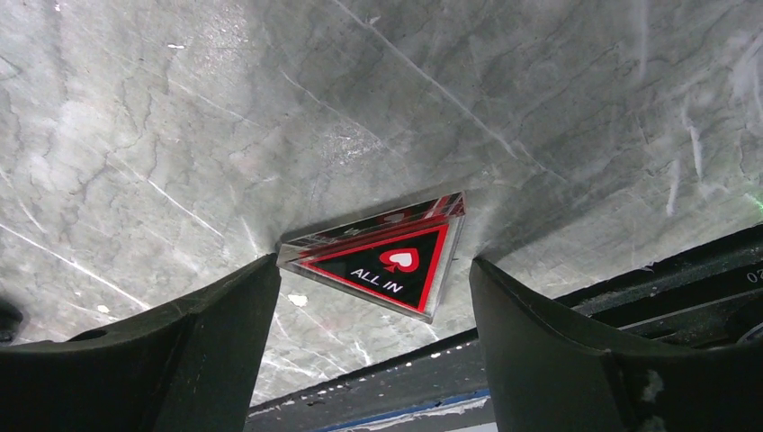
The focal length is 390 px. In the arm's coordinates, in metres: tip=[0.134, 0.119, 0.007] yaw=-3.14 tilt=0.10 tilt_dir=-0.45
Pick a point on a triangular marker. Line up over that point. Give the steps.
Triangular marker: pixel (388, 267)
Spot straight below the gripper: (373, 263)
Gap right in the image ~ 0.006 m
Gap up in the image ~ 0.005 m
Image right, in the arm's axes = (cos(yaw), sin(yaw)) = (cos(-3.14), sin(-3.14)) = (-1.000, -0.002)
Image up, in the arm's axes = (-sin(yaw), cos(yaw)) = (0.002, -1.000)
Move = gap right * image right + gap up * image up = 0.006 * (-1.000, -0.002) + 0.005 * (0.002, -1.000) = (-0.006, -0.005) m
New position = tip + move = (0.134, 0.119) + (-0.006, -0.005) = (0.128, 0.114) m
Distance to move = sqrt((-0.006)**2 + (-0.005)**2) = 0.008 m
Lined up to begin with (within 0.02 m)? 0.008 < 0.02, so yes
